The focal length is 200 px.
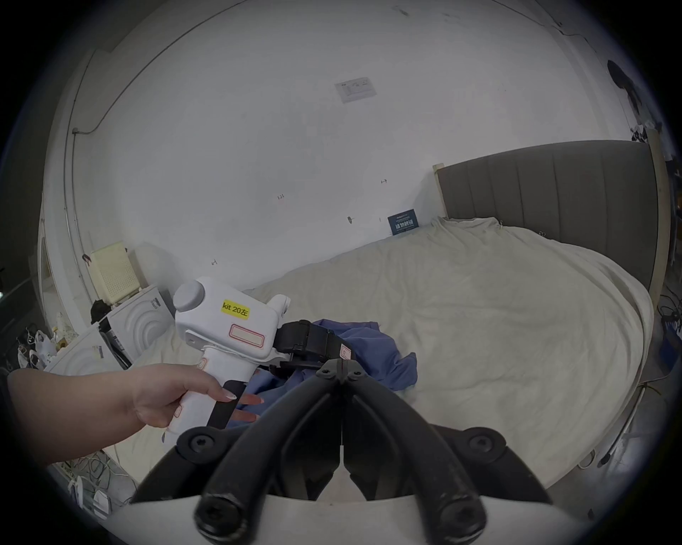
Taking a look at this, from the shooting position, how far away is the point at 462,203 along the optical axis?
84.7 centimetres

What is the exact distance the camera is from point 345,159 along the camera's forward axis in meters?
1.070

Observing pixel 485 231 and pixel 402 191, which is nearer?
pixel 485 231

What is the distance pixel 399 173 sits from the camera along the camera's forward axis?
109.7cm

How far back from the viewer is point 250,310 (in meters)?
0.200

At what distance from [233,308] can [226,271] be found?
4.219 feet

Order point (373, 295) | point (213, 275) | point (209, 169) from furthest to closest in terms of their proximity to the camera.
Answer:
1. point (213, 275)
2. point (209, 169)
3. point (373, 295)

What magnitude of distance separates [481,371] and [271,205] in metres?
1.245

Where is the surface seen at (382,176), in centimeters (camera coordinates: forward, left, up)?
(110.2, -24.7, 57.8)

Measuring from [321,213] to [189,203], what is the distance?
96.5 cm

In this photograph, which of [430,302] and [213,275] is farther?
[213,275]

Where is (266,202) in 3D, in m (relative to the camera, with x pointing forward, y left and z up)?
(1.139, 0.459, 0.435)

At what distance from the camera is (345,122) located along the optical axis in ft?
3.252

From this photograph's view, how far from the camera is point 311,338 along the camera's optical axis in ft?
0.684

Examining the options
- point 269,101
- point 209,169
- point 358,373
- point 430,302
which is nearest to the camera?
point 358,373

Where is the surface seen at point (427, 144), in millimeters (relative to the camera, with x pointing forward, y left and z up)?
(1029, -544, 807)

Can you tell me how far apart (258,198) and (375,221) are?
736mm

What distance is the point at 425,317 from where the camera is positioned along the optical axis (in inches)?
15.89

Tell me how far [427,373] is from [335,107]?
1357mm

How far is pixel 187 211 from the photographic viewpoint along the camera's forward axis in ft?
3.694

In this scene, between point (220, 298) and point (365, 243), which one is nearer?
point (220, 298)

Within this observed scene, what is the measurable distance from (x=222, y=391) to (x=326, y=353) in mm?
116

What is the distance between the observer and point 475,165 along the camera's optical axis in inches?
24.74
